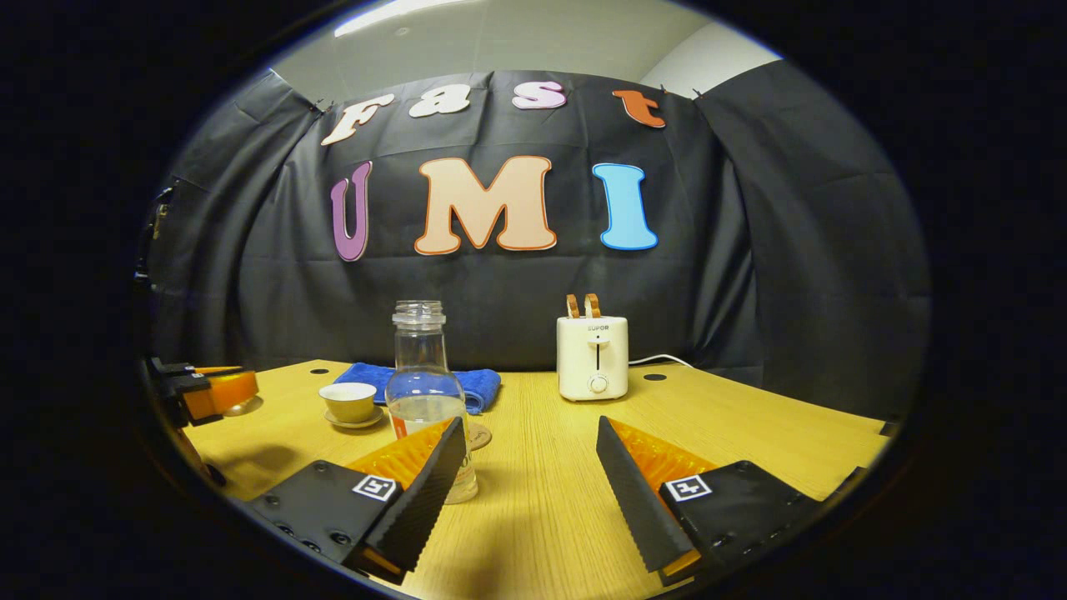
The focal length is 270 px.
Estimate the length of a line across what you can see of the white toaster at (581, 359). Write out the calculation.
True size ~ 13.2 cm
Edge pixels: (556, 359), (628, 359)
Size in pixels = 628 - 556 = 72 px
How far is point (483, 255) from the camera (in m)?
0.664
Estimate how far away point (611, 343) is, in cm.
44.1
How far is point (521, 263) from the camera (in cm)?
66.9
